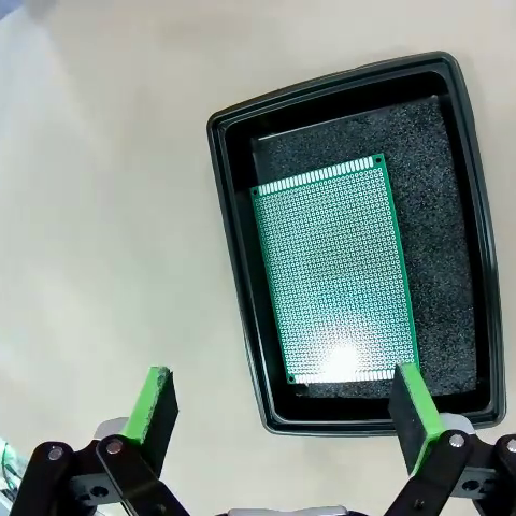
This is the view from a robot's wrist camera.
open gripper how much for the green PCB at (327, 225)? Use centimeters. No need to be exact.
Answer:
8 cm.
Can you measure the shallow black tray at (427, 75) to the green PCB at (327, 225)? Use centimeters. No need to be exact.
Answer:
10 cm.
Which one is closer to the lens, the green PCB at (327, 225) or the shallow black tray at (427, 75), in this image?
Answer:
The shallow black tray.
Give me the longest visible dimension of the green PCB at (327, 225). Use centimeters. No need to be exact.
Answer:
12 cm.
